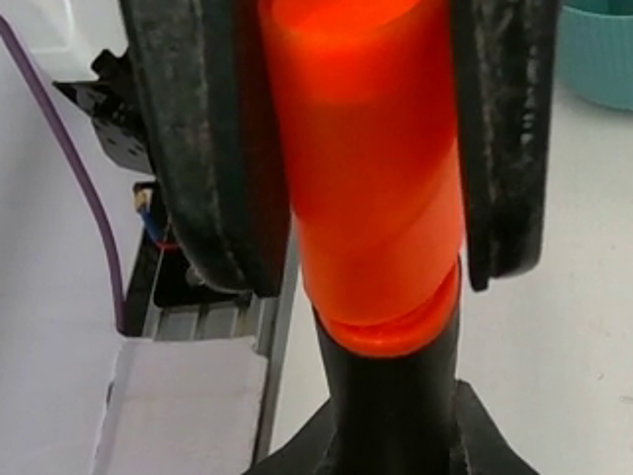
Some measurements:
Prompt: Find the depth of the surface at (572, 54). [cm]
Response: 43.2 cm.

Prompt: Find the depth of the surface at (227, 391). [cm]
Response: 48.4 cm.

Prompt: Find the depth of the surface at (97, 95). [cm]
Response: 45.4 cm.

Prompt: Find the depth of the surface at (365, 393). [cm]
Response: 9.1 cm.

